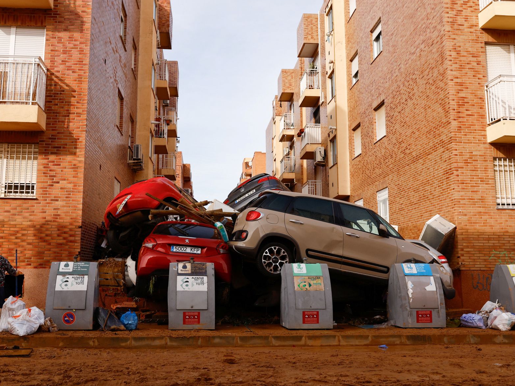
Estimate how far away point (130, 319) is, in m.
8.625
